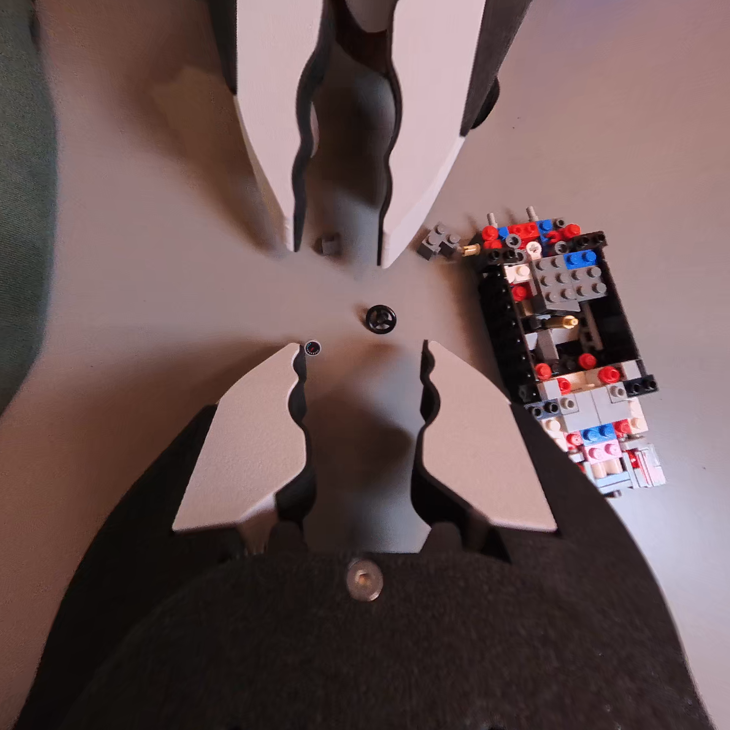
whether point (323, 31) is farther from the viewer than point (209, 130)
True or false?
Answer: false
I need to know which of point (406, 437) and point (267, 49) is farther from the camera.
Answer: point (406, 437)
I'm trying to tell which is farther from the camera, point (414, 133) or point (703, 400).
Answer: point (703, 400)
